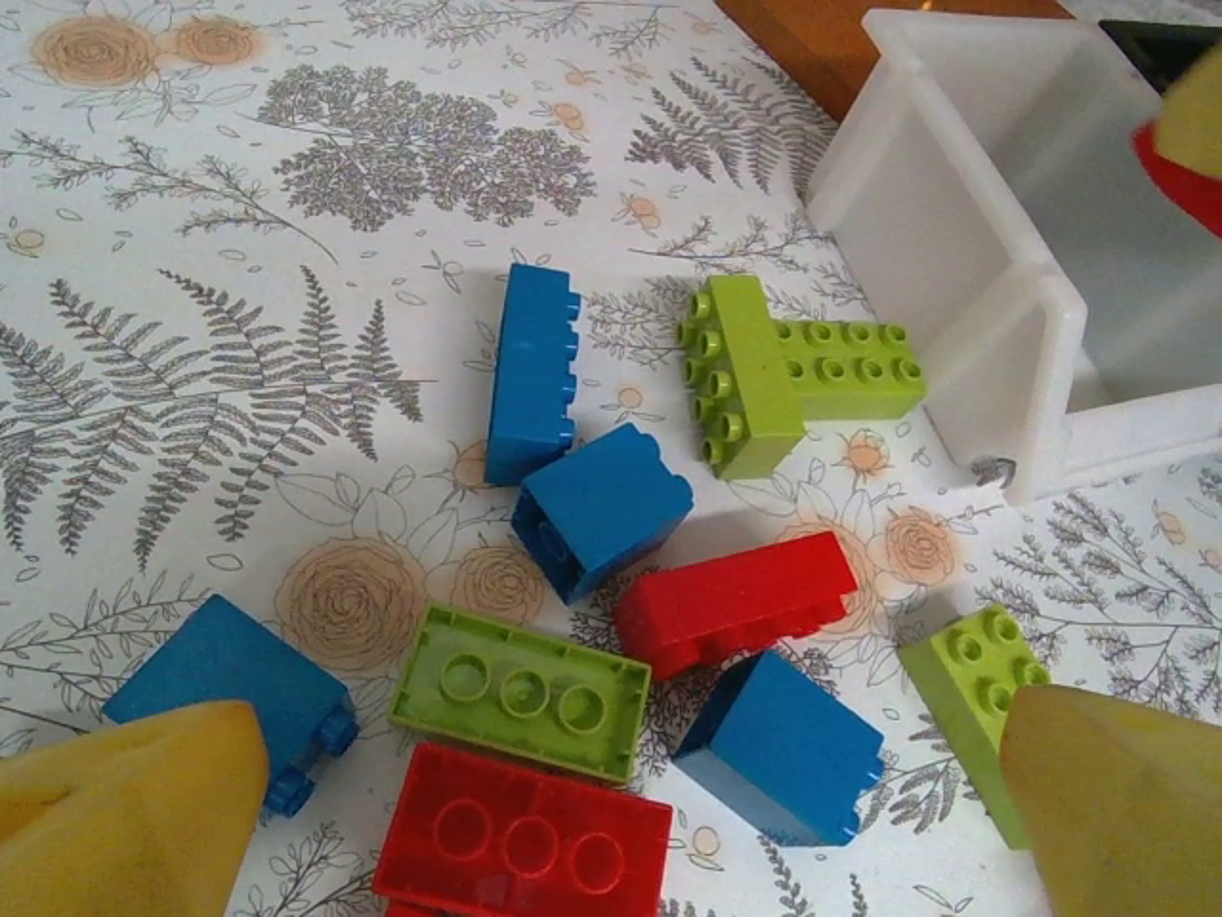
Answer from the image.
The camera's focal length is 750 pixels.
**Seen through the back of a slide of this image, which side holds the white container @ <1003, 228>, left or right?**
left

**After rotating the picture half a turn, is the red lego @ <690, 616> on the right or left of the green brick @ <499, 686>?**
left

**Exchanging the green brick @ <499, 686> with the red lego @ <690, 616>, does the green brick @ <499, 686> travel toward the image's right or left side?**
right

